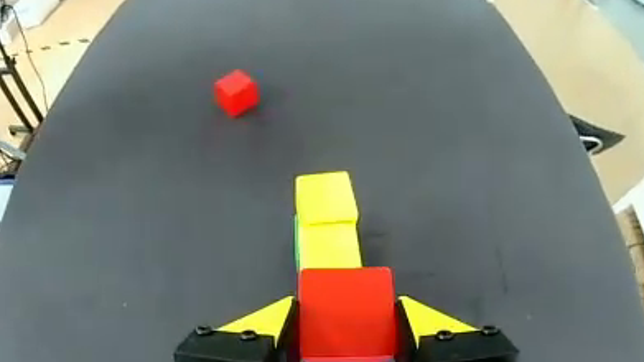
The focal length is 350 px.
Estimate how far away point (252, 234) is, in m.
0.26
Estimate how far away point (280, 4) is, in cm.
46.3
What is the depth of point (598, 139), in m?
0.72
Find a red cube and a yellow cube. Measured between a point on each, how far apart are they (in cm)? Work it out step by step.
Red cube: pixel (346, 306), depth: about 11.2 cm
Yellow cube: pixel (325, 199), depth: about 18.7 cm
Offset across the image: about 3.5 cm
Depth offset = 18.7 - 11.2 = 7.5 cm
Total distance = sqrt(offset across the image^2 + depth offset^2) = sqrt(3.5^2 + 7.5^2) = 8.3 cm
